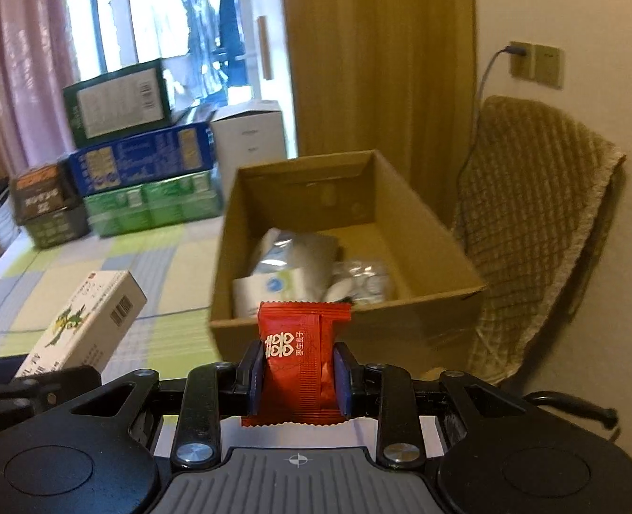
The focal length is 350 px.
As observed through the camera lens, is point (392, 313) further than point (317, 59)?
No

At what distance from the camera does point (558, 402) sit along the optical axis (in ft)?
1.036

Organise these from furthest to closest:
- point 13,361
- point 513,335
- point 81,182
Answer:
point 513,335 > point 81,182 > point 13,361

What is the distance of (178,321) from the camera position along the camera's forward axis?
0.432 meters

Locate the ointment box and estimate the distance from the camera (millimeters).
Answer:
(86, 317), 163 millimeters

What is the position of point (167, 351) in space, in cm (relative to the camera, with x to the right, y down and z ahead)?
(-17.8, 11.3, 39.0)

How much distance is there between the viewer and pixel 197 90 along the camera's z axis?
195.9 cm

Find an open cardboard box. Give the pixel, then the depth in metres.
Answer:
[436,232], 0.335 metres

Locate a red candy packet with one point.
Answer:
(299, 360)

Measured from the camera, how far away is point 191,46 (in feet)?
5.642

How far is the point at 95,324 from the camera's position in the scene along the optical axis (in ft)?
0.537

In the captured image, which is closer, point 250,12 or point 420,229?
point 420,229

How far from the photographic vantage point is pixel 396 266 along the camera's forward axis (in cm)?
49.2

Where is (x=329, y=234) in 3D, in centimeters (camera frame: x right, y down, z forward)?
(2.2, -3.7, 57.6)

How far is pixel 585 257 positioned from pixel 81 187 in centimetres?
99.6

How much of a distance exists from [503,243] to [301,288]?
1.968ft

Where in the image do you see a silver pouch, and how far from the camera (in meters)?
(299, 251), 0.417 meters

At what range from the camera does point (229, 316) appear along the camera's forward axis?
31.1cm

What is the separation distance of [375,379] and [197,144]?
0.574 metres

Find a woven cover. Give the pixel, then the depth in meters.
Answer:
(535,204), 0.627 meters

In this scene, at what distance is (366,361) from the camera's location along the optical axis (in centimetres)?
27.5

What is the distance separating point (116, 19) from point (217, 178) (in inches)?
56.25
